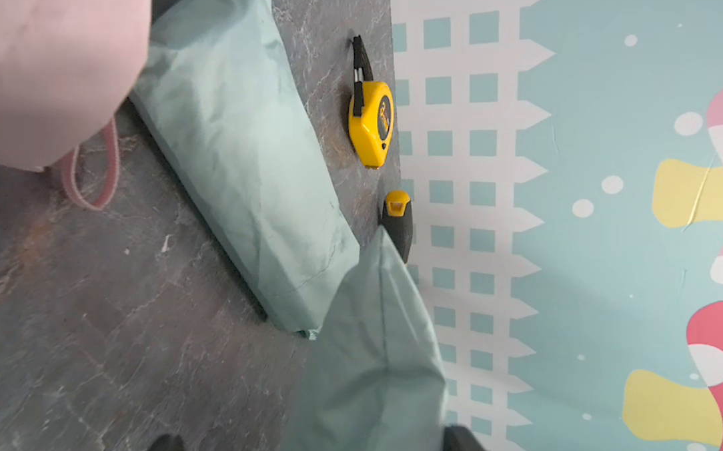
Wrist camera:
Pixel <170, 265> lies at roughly 181 mm from the camera.
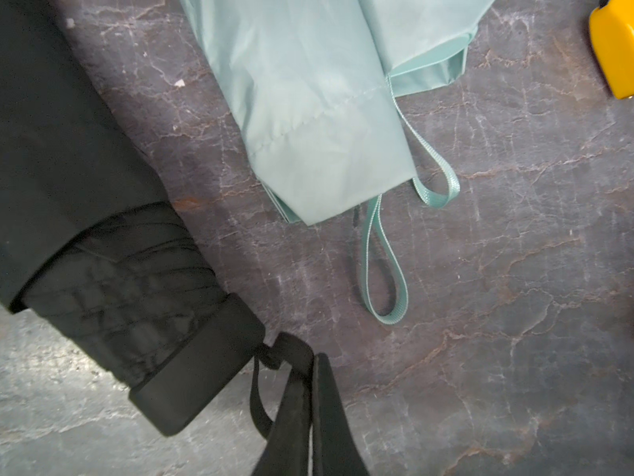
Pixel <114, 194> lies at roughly 91 mm from the camera.
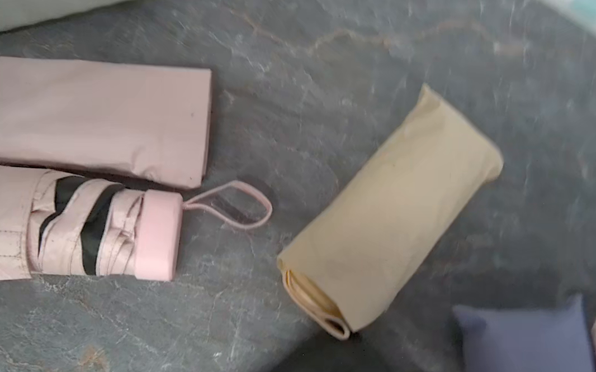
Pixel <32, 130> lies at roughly 232 mm from the camera.
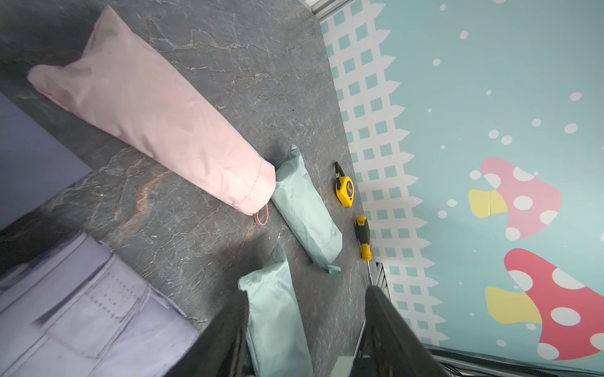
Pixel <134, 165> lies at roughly 164 mm from the camera.
